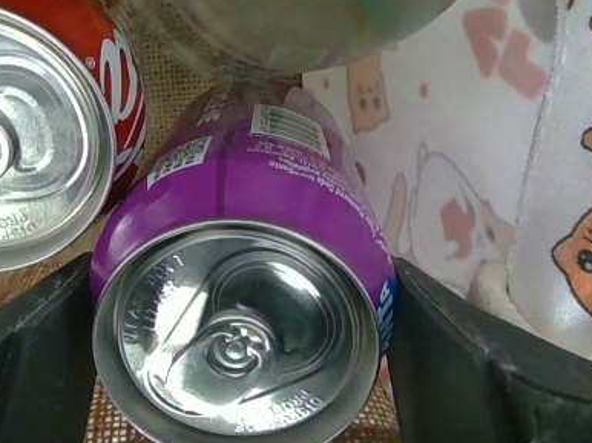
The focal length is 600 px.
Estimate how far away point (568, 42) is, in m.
0.107
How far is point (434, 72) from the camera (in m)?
0.149
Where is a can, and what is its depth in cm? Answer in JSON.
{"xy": [244, 275], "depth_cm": 10.9}
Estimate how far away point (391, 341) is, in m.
0.134
